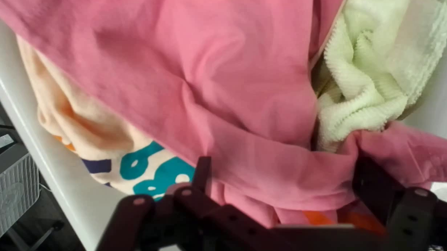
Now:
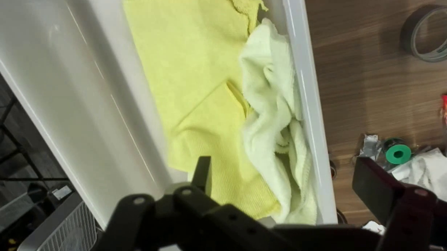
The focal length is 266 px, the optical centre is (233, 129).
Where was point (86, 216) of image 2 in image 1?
[29, 170]
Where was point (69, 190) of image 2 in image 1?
[10, 140]
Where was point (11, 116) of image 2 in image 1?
out of view
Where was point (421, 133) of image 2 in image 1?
hidden
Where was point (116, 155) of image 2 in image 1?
hidden
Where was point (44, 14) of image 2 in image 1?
out of view
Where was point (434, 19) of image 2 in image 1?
out of view
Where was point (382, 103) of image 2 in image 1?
hidden
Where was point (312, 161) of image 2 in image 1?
hidden
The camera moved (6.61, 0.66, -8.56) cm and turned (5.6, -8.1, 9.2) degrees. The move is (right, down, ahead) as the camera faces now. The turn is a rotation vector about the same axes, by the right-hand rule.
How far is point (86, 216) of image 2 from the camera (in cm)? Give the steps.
Same point in image 1: (29, 170)
Lens distortion: small
With the camera's turn undone = (29, 170) rotated by (-5.6, 8.1, -9.2) degrees = (89, 220)
Disparity in y = 220 - 216 = 4 px, too small to triangulate
Estimated depth ~ 205.7 cm
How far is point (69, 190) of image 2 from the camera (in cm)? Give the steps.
Same point in image 1: (10, 140)
Lens distortion: small
With the camera's turn undone = (10, 140) rotated by (-5.6, 8.1, -9.2) degrees = (71, 194)
Disparity in y = 194 - 190 = 4 px, too small to triangulate
Estimated depth ~ 199.6 cm
